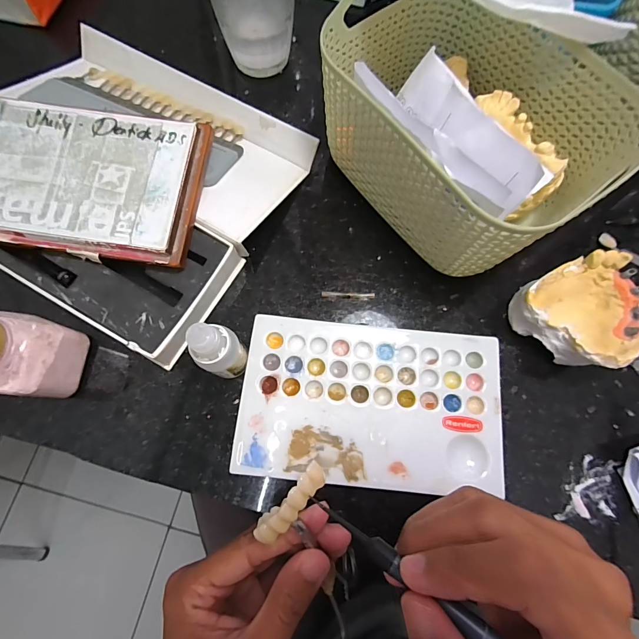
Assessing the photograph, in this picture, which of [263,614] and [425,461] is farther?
[425,461]

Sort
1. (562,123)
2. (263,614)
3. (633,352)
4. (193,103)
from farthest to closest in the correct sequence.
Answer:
(193,103) → (562,123) → (633,352) → (263,614)

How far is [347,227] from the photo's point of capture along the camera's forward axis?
251mm

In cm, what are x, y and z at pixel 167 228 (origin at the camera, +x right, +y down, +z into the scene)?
(-8.9, -5.3, 20.4)

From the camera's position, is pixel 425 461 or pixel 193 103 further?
pixel 193 103

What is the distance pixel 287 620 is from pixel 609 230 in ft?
1.031

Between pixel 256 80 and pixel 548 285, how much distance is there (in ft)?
0.883

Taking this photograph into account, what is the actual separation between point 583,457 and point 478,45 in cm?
26.7

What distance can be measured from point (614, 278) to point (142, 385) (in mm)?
291

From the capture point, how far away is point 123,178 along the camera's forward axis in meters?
0.210

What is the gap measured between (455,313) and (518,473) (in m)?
0.103

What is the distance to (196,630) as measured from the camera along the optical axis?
0.169 metres

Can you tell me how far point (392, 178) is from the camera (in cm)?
20.4

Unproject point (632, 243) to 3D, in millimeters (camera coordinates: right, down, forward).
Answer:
(224, -55, 250)

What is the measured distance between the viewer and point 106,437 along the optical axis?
211 mm

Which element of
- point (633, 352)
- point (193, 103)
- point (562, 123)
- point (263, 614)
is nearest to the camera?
point (263, 614)

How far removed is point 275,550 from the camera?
0.176 m

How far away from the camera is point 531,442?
213 millimetres

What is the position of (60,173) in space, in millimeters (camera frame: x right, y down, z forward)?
(-156, -88, 210)

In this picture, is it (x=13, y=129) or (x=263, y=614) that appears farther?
(x=13, y=129)

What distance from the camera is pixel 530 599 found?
10.7 cm

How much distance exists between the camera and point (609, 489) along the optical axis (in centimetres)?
20.5

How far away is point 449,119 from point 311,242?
0.361ft
